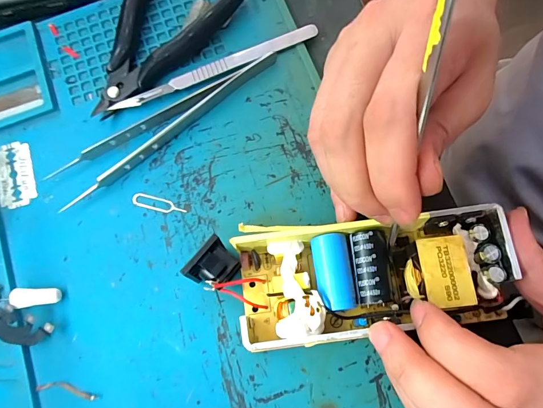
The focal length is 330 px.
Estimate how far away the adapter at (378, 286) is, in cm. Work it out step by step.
Edge pixels: (241, 290), (519, 261)
Physical size across the view ≈ 14.0 cm
Apparent size = sqrt((519 - 241)^2 + (290 - 261)^2) = 280 px
Depth = focal length * physical size / apparent size = 330 * 14.0 / 280 = 16.5 cm
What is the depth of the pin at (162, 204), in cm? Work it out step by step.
Edge pixels: (132, 196), (186, 212)
Physical size across the view ≈ 3.3 cm
Apparent size = sqrt((186 - 132)^2 + (212 - 196)^2) = 56 px
Depth = focal length * physical size / apparent size = 330 * 3.3 / 56 = 19.4 cm
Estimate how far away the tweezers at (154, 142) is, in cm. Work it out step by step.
Edge pixels: (65, 210), (274, 53)
Physical size across the view ≈ 15.7 cm
Apparent size = sqrt((274 - 65)^2 + (210 - 53)^2) = 261 px
Depth = focal length * physical size / apparent size = 330 * 15.7 / 261 = 19.9 cm
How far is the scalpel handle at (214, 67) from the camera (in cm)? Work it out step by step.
Edge pixels: (111, 109), (317, 29)
Physical size across the view ≈ 13.7 cm
Apparent size = sqrt((317 - 111)^2 + (109 - 29)^2) = 221 px
Depth = focal length * physical size / apparent size = 330 * 13.7 / 221 = 20.5 cm
